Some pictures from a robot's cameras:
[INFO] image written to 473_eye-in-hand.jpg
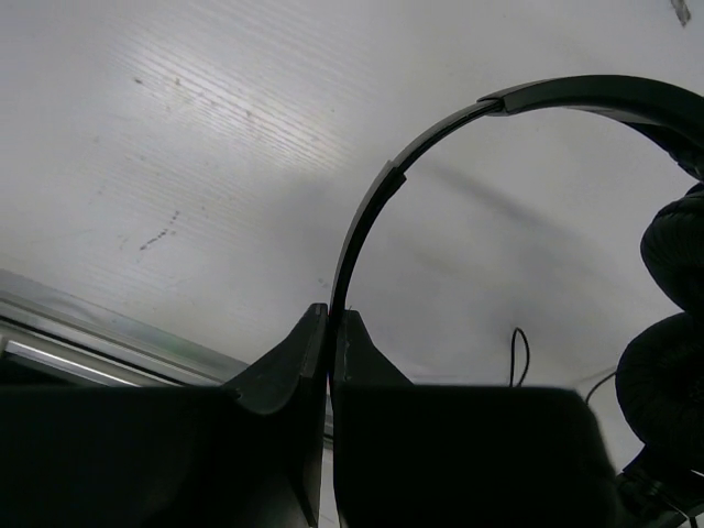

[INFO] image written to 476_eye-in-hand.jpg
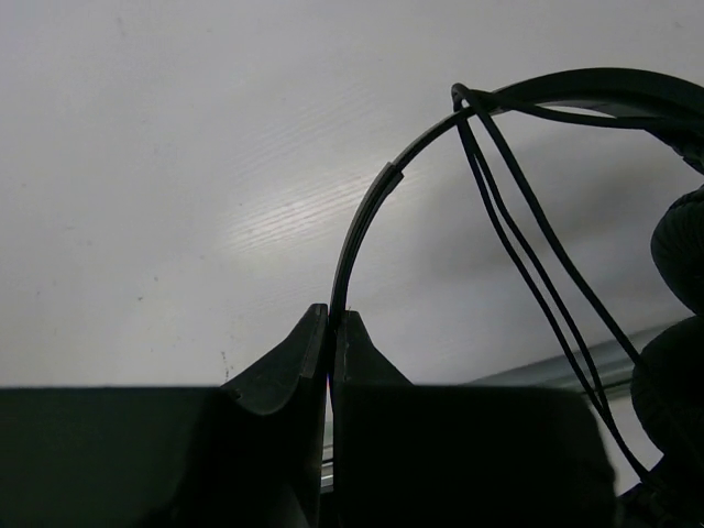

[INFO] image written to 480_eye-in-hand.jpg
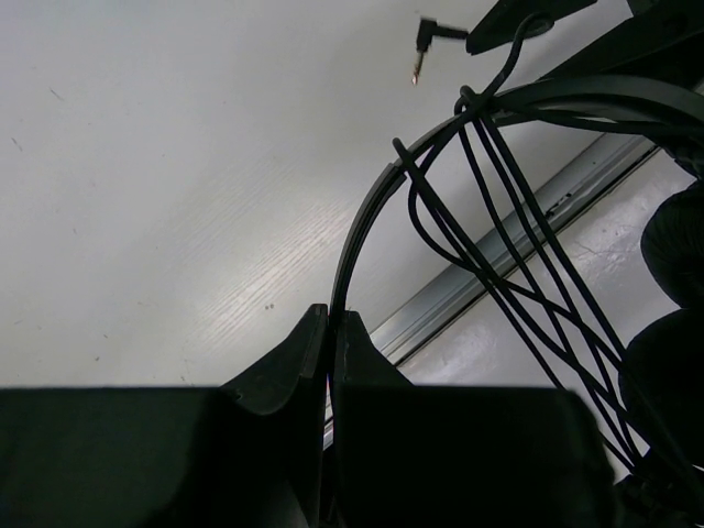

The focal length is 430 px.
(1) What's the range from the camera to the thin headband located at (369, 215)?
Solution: 122 millimetres
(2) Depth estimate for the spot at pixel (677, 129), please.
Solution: 114 millimetres
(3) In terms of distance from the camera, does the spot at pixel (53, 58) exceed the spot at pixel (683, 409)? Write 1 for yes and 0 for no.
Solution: 1
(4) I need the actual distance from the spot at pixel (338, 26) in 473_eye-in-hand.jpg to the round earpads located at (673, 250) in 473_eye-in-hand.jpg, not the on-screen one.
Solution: 249 millimetres
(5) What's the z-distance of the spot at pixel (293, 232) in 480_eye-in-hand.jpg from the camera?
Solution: 415 millimetres
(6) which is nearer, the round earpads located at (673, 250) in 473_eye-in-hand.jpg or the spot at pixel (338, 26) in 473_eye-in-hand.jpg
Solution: the round earpads located at (673, 250) in 473_eye-in-hand.jpg
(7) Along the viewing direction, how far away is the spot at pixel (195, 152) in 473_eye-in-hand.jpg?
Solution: 301 millimetres
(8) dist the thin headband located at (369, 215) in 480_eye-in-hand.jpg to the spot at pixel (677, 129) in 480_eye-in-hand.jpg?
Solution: 85 millimetres
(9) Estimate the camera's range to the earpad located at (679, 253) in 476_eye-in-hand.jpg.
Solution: 155 millimetres
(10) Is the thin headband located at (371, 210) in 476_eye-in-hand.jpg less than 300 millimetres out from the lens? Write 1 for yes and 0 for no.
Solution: 1
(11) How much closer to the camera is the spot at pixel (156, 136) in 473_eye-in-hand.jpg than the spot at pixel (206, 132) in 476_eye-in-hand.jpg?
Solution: 54 millimetres
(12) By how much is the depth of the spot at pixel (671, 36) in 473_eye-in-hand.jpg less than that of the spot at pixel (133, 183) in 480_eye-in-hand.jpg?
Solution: 97 millimetres
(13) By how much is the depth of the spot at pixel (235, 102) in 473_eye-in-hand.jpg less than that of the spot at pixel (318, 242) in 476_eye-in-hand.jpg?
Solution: 52 millimetres
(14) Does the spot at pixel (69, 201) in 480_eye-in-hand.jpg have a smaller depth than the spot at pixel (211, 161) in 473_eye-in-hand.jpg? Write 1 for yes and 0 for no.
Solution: 0
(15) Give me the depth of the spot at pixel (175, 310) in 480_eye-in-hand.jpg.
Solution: 428 millimetres
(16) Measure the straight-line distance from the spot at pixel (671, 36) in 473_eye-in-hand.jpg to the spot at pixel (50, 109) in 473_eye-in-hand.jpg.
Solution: 450 millimetres
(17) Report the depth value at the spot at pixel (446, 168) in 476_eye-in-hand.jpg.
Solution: 322 millimetres
